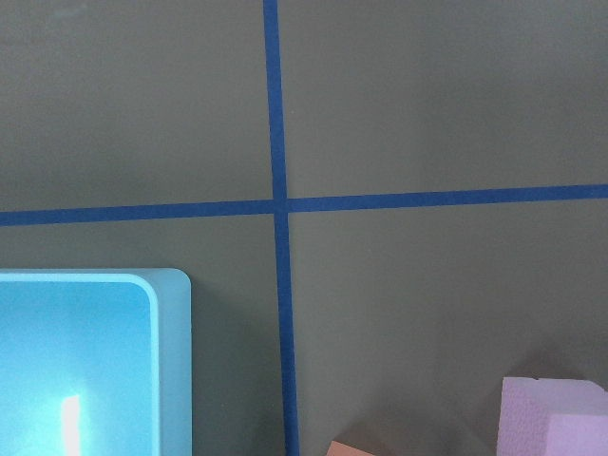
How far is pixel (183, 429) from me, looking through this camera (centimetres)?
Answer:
27.9 centimetres.
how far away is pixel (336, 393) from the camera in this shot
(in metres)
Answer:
0.317 metres.
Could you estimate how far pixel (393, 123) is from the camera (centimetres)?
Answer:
31.1 centimetres.
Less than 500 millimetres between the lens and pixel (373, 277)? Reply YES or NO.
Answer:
YES.
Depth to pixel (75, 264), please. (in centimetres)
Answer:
31.2 centimetres.
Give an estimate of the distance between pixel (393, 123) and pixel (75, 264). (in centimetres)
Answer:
24.6 centimetres.
